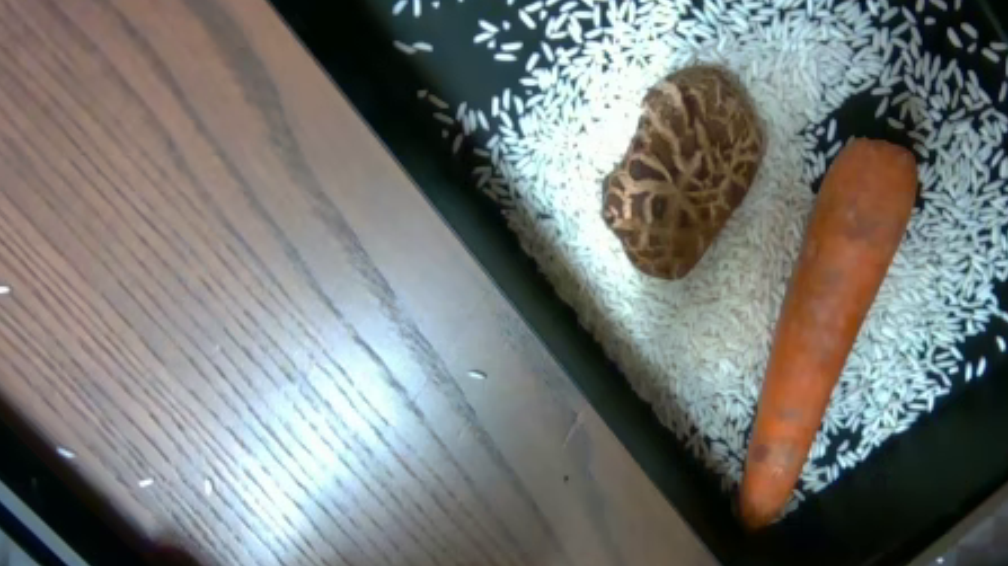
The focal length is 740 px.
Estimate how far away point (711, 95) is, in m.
0.217
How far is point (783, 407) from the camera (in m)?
0.240
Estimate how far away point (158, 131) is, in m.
0.238
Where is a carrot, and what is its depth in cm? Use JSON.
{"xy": [867, 190], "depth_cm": 21.5}
